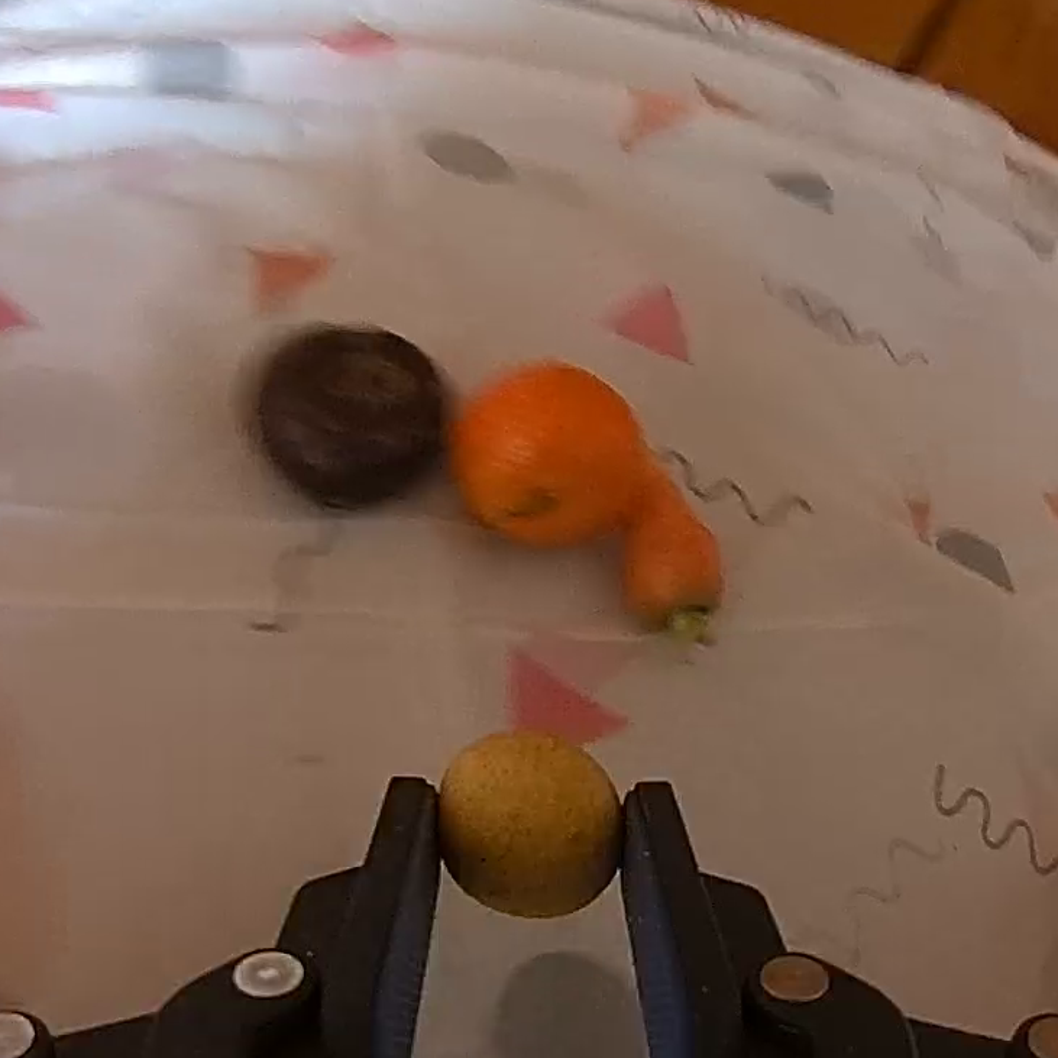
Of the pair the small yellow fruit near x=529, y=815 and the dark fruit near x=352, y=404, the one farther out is the dark fruit.
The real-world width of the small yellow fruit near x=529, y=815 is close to 23 mm.
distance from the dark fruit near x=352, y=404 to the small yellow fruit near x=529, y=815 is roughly 99 mm
